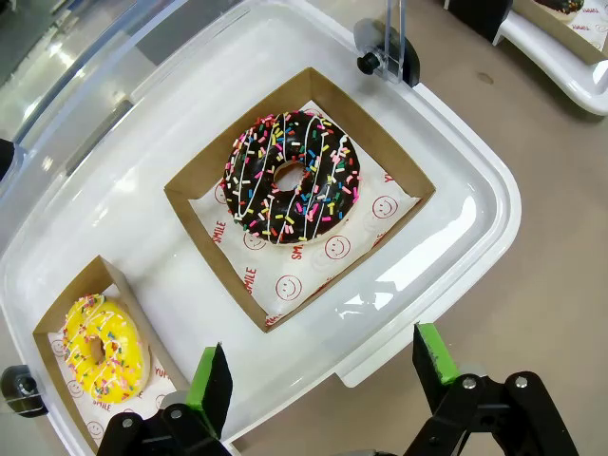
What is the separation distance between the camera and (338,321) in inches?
9.09

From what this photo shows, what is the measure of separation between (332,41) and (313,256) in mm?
171

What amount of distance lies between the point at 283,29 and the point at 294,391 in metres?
0.293

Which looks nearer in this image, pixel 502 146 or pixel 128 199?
pixel 502 146

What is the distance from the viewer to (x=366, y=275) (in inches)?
9.11

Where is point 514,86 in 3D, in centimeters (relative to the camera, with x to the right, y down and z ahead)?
(18.2, -12.6, 23.9)

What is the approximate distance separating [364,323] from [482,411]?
0.471 ft

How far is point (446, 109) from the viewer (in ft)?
0.718

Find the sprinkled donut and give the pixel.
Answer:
[290, 179]

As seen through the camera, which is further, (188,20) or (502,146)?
(188,20)

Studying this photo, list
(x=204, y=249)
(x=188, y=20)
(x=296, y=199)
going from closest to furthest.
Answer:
1. (x=296, y=199)
2. (x=204, y=249)
3. (x=188, y=20)

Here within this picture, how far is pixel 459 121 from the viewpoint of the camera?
0.217 metres

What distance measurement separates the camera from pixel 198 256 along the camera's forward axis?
25.8 cm

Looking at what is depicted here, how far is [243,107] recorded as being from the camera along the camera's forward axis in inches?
10.58

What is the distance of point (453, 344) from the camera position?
0.733 feet

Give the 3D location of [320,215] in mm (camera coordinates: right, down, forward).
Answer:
(10, -11, 208)

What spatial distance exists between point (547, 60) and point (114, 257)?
1.351ft

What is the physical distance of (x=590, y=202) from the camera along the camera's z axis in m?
0.216
